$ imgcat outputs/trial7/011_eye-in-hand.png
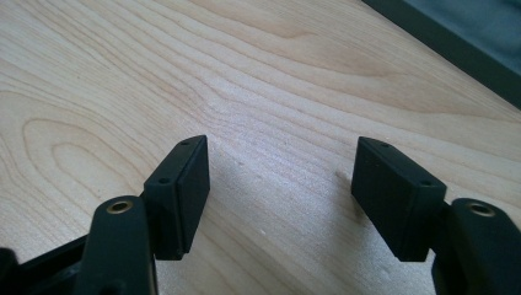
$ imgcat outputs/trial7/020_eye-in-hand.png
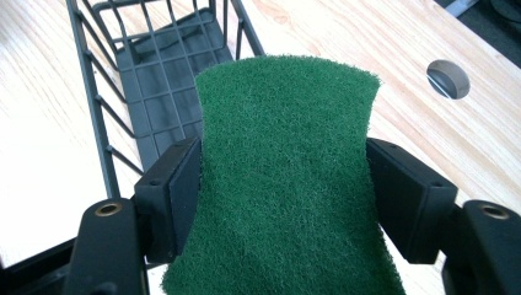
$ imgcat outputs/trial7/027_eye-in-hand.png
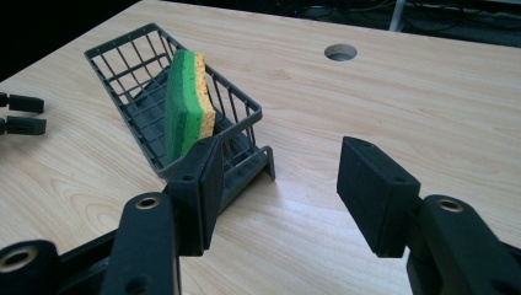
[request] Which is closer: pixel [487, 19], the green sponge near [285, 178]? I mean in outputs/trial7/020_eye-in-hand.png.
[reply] the green sponge near [285, 178]
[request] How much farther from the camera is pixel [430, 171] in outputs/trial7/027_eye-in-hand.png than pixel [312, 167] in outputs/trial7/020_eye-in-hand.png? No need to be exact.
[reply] 18 centimetres
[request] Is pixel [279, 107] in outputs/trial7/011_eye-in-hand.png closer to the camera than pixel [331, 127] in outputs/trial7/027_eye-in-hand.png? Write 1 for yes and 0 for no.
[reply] 1
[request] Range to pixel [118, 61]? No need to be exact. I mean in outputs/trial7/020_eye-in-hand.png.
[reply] 23 centimetres
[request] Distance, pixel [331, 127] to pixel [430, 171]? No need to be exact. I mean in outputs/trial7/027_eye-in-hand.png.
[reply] 11 centimetres
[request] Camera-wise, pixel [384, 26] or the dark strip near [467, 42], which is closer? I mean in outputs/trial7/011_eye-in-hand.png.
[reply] the dark strip near [467, 42]
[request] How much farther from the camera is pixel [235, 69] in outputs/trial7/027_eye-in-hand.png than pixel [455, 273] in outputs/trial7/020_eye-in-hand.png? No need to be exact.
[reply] 36 centimetres
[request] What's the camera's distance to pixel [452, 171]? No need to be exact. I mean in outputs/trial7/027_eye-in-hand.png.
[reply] 26 centimetres
